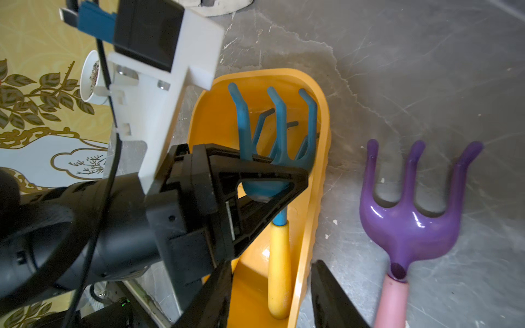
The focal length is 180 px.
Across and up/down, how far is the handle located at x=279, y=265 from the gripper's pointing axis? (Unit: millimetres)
Right by 10 mm; down by 69 mm.
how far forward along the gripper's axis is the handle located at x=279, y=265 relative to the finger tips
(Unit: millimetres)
54 mm.
